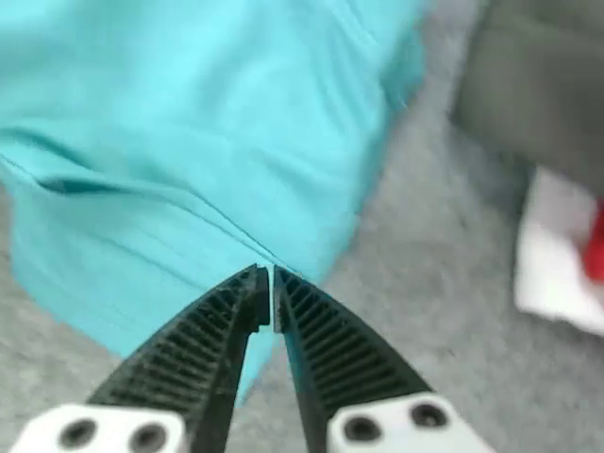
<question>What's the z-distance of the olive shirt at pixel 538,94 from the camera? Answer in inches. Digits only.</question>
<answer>5.7</answer>
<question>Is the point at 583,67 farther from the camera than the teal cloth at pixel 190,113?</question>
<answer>no</answer>
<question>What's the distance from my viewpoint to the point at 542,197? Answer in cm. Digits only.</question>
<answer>17.6</answer>
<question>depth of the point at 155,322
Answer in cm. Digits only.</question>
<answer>18.0</answer>
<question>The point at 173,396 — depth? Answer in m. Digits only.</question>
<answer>0.083</answer>
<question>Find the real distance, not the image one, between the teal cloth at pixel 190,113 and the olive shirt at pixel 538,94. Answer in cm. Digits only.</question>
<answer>12.6</answer>
